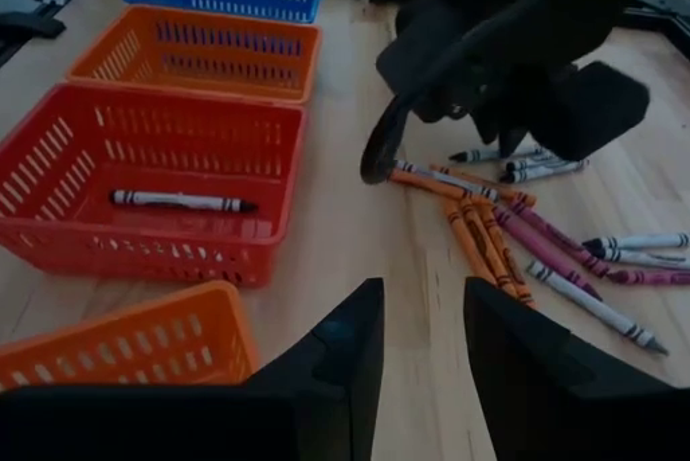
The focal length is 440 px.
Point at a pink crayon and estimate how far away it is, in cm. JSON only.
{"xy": [508, 221], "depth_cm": 30.8}
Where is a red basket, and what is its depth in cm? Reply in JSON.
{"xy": [105, 139], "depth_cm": 28.3}
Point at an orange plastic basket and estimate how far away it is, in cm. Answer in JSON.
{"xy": [168, 49], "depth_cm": 35.9}
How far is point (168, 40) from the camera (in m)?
0.355
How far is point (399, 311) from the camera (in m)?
0.252
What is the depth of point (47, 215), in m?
0.246
